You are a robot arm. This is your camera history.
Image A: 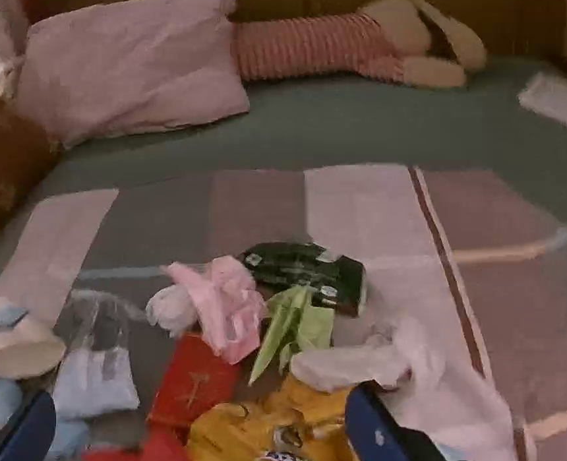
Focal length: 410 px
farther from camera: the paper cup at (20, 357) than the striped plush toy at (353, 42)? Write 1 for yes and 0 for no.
0
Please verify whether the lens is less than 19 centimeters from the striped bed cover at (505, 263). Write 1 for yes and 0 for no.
0
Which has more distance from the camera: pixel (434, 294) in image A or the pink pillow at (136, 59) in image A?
pink pillow at (136, 59) in image A
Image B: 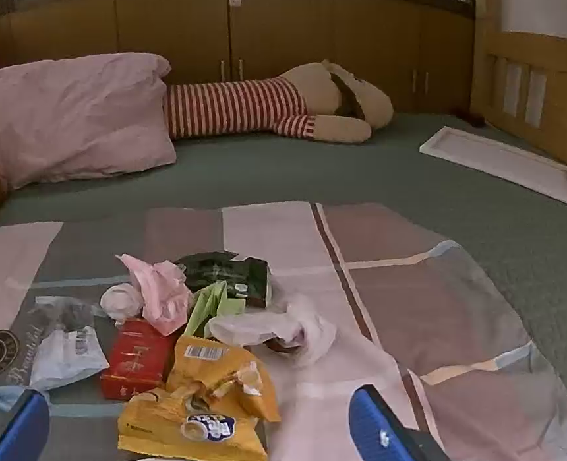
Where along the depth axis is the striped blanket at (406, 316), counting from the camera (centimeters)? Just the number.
45
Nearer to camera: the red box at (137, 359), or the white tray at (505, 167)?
red box
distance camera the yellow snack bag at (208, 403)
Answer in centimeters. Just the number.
27
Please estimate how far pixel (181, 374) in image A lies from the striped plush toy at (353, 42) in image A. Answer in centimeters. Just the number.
87
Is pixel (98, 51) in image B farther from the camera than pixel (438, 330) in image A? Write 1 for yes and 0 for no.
1
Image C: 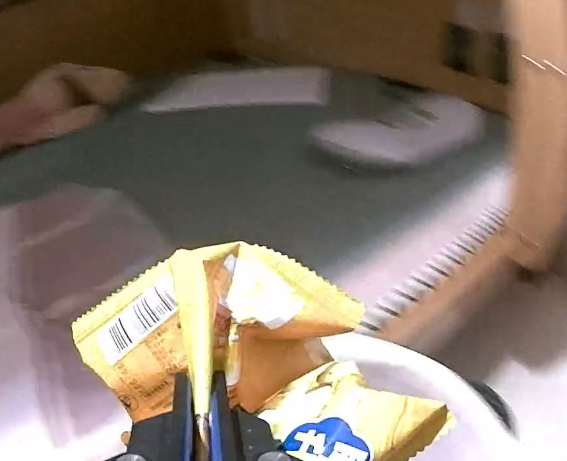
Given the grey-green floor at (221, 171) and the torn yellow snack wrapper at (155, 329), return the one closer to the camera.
torn yellow snack wrapper
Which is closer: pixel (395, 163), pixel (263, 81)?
pixel (395, 163)
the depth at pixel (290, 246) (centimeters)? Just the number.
51
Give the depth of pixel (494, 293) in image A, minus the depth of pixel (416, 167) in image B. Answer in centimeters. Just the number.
-57
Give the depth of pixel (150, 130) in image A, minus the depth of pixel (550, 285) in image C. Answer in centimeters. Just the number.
17
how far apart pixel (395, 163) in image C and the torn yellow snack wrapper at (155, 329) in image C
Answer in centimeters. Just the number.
58
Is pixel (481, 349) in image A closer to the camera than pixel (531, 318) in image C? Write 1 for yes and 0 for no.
1
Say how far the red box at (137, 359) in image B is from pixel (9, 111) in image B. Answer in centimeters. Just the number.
77
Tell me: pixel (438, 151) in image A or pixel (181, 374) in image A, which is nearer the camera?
pixel (181, 374) in image A
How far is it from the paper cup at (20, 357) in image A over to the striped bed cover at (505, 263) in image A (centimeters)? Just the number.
49
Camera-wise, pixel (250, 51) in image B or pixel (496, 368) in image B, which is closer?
pixel (496, 368) in image B
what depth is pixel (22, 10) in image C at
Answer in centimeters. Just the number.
113
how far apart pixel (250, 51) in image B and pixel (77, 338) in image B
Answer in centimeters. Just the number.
124
